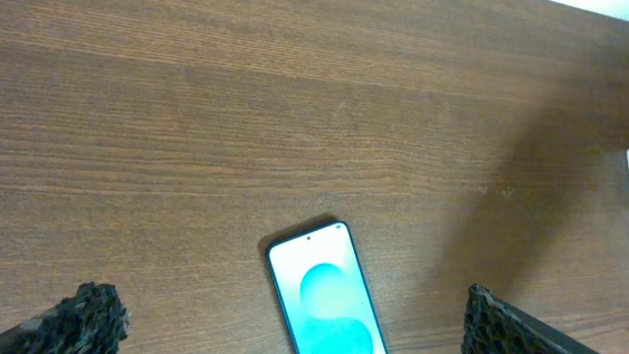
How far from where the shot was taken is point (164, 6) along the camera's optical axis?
0.943 feet

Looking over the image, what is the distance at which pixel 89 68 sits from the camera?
260mm

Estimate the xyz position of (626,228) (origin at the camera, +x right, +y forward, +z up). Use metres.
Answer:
(0.403, 0.482, -0.067)

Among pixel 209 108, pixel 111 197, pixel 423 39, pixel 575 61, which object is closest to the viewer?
pixel 111 197

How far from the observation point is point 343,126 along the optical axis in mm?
337

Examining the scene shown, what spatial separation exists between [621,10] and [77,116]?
68.1 centimetres

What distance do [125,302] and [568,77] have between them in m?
0.558

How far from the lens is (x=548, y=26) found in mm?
475

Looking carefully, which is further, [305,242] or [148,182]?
[305,242]

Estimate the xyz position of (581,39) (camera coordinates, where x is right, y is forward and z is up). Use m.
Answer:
(0.359, 0.500, 0.185)

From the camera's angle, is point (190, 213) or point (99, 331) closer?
point (99, 331)

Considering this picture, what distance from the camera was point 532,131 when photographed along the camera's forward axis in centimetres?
43.7

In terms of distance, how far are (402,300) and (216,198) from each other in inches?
7.63

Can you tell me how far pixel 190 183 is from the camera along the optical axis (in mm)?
277

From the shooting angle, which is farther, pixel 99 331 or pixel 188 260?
pixel 188 260

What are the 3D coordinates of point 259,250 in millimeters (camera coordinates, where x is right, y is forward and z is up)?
(-44, 291, -59)

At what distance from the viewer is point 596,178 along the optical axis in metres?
0.473

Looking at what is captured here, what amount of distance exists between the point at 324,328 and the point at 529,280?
251mm

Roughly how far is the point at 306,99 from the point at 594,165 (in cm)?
39.9

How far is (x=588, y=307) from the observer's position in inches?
17.09

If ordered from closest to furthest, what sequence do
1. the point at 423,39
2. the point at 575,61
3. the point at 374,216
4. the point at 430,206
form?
the point at 374,216 → the point at 430,206 → the point at 423,39 → the point at 575,61

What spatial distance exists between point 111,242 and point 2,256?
6.3 cm

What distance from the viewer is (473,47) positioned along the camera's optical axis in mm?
417
